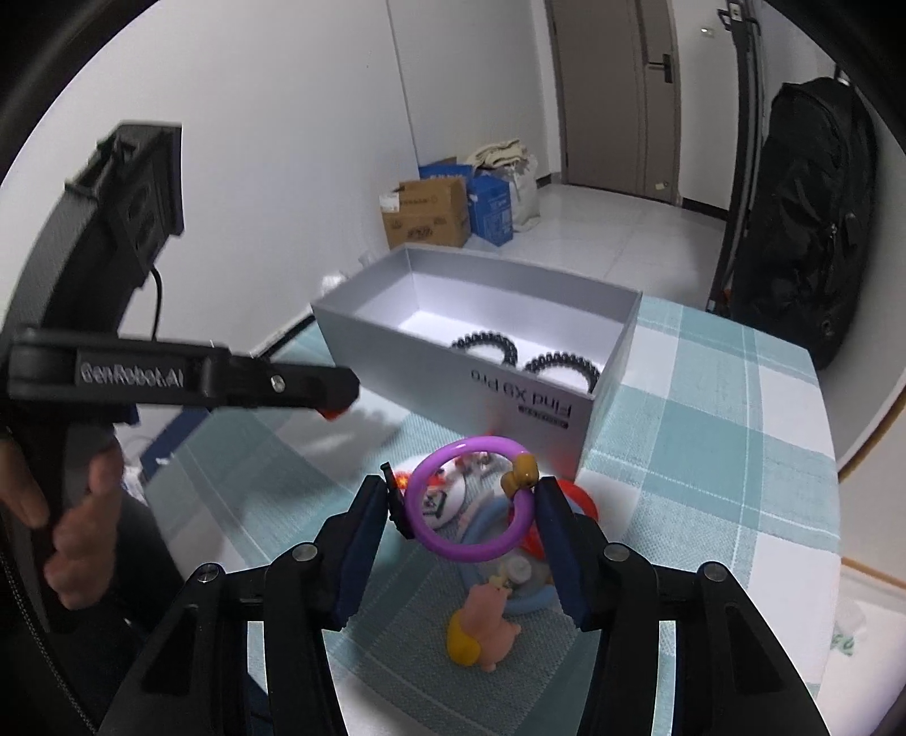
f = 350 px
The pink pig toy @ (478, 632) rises 2.0 centimeters from the work surface.
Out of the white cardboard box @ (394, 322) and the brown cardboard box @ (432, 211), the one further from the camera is the brown cardboard box.
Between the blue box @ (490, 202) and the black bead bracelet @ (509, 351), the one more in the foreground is the black bead bracelet.
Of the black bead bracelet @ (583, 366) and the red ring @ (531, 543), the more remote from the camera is the black bead bracelet.
